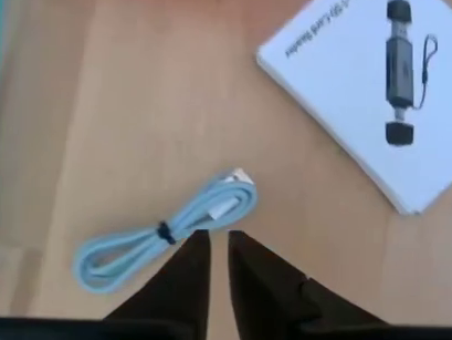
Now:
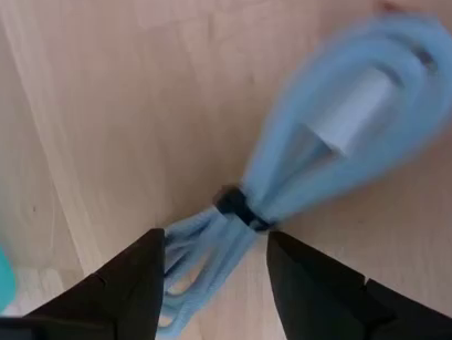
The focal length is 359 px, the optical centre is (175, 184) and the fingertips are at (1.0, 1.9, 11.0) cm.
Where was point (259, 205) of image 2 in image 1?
[177, 233]
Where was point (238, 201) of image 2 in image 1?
[164, 230]
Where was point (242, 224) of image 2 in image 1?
[165, 240]
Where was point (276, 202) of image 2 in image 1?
[184, 232]
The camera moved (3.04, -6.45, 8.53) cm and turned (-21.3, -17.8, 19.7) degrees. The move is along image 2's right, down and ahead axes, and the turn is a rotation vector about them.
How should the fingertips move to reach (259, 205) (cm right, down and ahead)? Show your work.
Same point in image 1: (177, 233)
Lens distortion: small
Without the rotation = (177, 233) rotated by (21.3, 17.8, -19.7) degrees = (287, 74)
Parallax in y = 74 - 205 = -131 px
Pixels from centre = 74 - 184 = -110 px
Depth = (focal length × move down - pixels from centre × move ahead) / parallax = (359 × (-6.45) - (-110) × 8.53) / (-131) = (-2315.55 - (-938.3)) / (-131) = -1377.25 / (-131) = 10.5 cm
Right of the camera = (x - centre x) × depth / focal length = (259 - 175) × 10.5 / 359 = 2.5 cm
Down from the camera = (y - centre y) × depth / focal length = (205 - 184) × 10.5 / 359 = 0.6 cm
Offset = (right, down, depth) - fingertips = (2.5, 0.6, 10.5) - (1.0, 1.9, 11.0) = (1.5, -1.3, -0.5) cm
Between the fingers? maybe
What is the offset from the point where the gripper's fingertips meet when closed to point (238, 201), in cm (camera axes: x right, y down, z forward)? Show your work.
Same point in image 1: (164, 230)
Lens distortion: small
Without the rotation = (164, 230) rotated by (21.3, 17.8, -19.7) degrees = (272, 76)
Parallax in y = 76 - 201 = -125 px
Pixels from centre = 76 - 184 = -108 px
Depth = (focal length × move down - pixels from centre × move ahead) / parallax = (359 × (-6.45) - (-108) × 8.53) / (-125) = (-2315.55 - (-921.24)) / (-125) = -1394.31 / (-125) = 11.2 cm
Right of the camera = (x - centre x) × depth / focal length = (238 - 175) × 11.2 / 359 = 2.0 cm
Down from the camera = (y - centre y) × depth / focal length = (201 - 184) × 11.2 / 359 = 0.5 cm
Offset = (right, down, depth) - fingertips = (2.0, 0.5, 11.2) - (1.0, 1.9, 11.0) = (1.0, -1.4, 0.2) cm
Between the fingers? maybe
